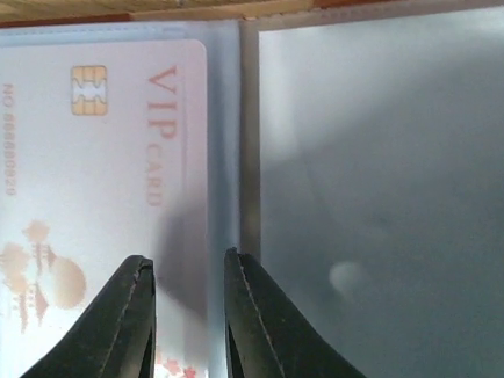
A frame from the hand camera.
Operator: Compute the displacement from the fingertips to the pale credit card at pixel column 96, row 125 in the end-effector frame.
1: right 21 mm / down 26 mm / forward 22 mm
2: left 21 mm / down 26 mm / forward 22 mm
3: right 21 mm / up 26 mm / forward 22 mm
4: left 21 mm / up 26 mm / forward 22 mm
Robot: 4
